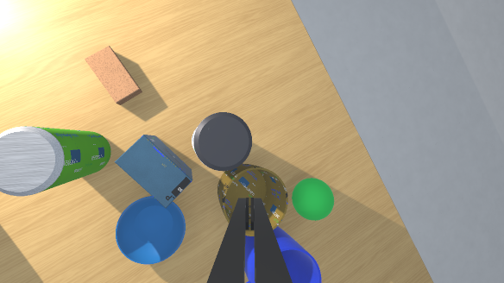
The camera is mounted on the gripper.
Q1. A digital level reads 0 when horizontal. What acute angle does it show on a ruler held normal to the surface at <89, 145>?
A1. about 0°

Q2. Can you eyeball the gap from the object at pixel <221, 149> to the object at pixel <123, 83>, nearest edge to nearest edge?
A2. about 3.4 inches

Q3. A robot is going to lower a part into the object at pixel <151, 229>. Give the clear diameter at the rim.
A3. about 3.1 inches

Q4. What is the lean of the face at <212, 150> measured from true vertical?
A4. about 90°

